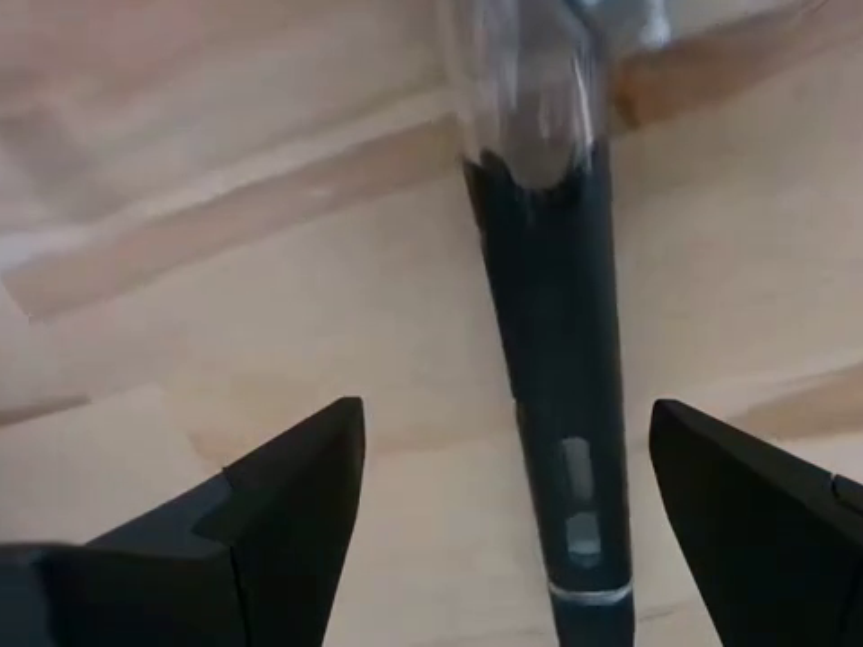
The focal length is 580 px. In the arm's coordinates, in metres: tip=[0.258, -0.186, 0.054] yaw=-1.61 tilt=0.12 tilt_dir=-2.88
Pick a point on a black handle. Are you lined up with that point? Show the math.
Black handle: at (560, 360)
Spot straight below the gripper: (505, 364)
Offset right in the image ≈ 0.011 m
Offset up in the image ≈ 0.002 m
Image right, in the arm's axes = (cos(yaw), sin(yaw)) = (cos(-1.61), sin(-1.61)) = (-0.039, -0.999)
Image up, in the arm's axes = (-sin(yaw), cos(yaw)) = (0.999, -0.039)
Move = offset right * image right + offset up * image up = 0.011 * (-0.039, -0.999) + 0.002 * (0.999, -0.039) = (0.002, -0.011) m
Target = tip + move = (0.258, -0.186) + (0.002, -0.011) = (0.260, -0.197) m
Distance to move = sqrt(0.002^2 + (-0.011)^2) = 0.011 m
Lined up (within 0.02 m)? 0.011 < 0.02, so yes
